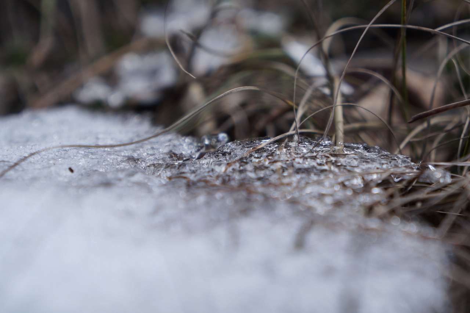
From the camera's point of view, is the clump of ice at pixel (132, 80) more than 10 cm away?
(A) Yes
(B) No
A
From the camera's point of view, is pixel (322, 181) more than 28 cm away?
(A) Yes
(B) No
B
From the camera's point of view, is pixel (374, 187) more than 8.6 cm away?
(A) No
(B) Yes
B
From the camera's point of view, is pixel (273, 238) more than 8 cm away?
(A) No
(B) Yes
B
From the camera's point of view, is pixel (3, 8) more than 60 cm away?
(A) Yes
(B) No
B
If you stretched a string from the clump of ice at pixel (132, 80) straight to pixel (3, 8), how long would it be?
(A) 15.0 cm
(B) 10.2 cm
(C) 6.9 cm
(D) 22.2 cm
A
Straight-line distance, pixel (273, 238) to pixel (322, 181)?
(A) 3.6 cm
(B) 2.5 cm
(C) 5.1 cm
B
